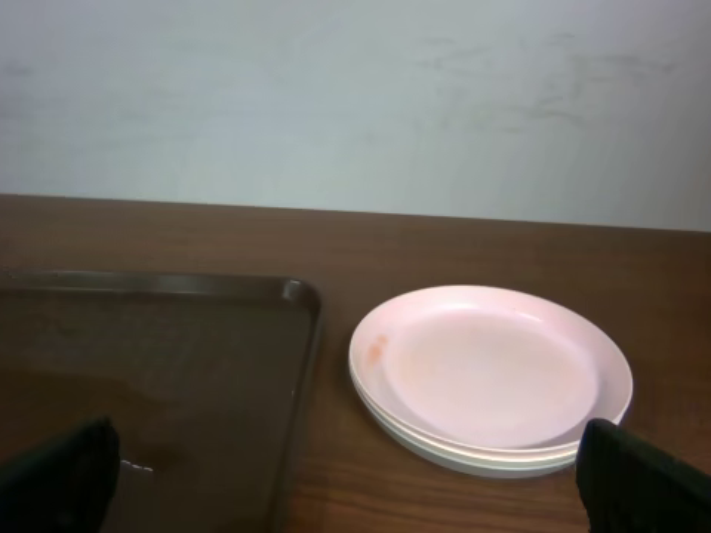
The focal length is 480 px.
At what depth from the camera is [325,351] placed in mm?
385

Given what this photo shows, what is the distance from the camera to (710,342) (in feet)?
1.299

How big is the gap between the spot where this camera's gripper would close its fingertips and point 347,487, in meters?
0.206

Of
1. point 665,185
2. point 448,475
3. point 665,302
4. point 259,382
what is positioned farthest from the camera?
point 665,185

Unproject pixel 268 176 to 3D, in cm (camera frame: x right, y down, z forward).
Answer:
(-11.4, -11.7, 62.7)

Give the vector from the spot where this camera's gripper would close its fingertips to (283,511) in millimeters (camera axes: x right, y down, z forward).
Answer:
(-37, 99, 165)

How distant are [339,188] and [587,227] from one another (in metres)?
0.307

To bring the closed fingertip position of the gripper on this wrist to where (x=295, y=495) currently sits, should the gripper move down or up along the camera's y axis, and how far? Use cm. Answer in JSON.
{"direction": "down", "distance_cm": 9.7}

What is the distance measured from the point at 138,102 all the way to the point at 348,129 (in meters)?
0.276

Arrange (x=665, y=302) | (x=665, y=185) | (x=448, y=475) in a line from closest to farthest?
(x=448, y=475), (x=665, y=302), (x=665, y=185)

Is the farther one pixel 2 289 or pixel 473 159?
pixel 473 159

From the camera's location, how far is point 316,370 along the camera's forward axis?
367mm

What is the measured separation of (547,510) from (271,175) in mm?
489

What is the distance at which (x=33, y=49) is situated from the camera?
59.6 cm

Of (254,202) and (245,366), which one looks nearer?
(245,366)

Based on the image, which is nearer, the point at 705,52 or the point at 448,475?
the point at 448,475

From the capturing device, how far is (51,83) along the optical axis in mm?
614

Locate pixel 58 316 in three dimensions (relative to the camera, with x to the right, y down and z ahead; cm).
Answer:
(-26.7, 4.5, 42.3)

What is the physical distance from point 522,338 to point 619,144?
11.48 inches

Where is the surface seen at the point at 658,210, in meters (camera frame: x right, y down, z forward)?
(0.352, -0.065, 0.562)

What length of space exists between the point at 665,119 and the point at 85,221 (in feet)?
2.277

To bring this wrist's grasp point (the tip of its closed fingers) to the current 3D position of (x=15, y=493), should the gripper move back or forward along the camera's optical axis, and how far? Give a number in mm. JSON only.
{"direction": "back", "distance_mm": 29}

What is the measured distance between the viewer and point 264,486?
278 millimetres

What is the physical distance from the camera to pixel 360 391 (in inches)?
12.39

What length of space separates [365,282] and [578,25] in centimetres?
33.7

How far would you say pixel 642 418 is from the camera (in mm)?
325

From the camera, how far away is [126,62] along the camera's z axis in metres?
0.584
